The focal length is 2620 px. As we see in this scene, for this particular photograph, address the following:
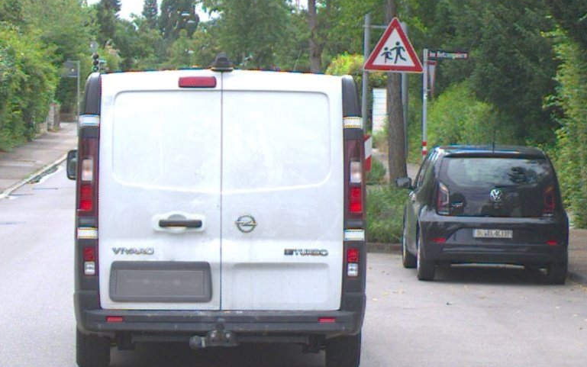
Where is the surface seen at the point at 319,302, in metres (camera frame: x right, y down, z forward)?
(0.15, 0.71, 15.70)

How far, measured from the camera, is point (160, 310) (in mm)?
15677

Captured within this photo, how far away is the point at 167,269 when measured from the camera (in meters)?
15.7

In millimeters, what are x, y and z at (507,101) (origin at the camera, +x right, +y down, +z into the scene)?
(5136, -1968, 62928)

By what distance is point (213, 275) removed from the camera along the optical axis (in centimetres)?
1564

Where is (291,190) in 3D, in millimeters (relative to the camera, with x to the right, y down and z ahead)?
(-9, 39, 15709)

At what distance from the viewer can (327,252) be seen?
15681 millimetres

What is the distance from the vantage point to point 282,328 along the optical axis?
616 inches

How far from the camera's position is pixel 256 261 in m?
15.7

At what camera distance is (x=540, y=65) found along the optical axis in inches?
2326

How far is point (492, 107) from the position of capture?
64661mm

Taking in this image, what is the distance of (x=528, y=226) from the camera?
27.9 m

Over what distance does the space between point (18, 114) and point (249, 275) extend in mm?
58317
